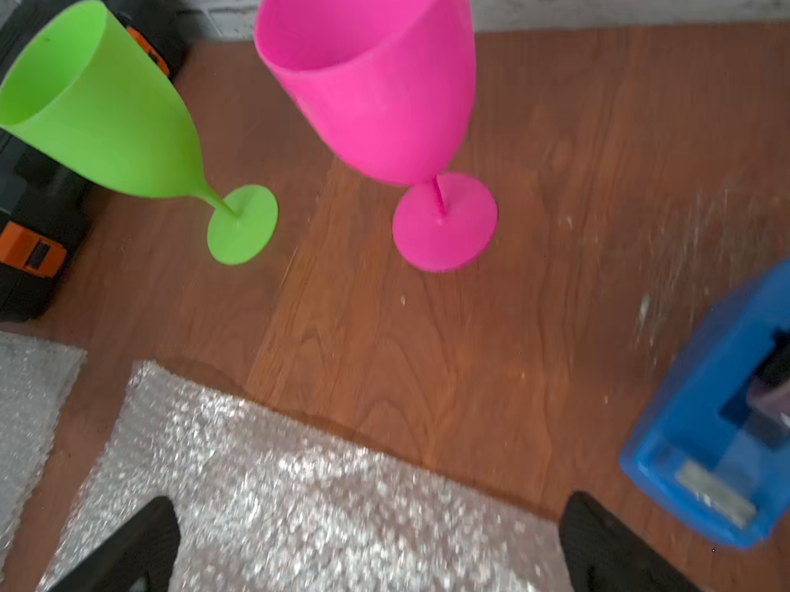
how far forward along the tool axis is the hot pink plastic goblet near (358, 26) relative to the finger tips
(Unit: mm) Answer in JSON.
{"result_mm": 159}
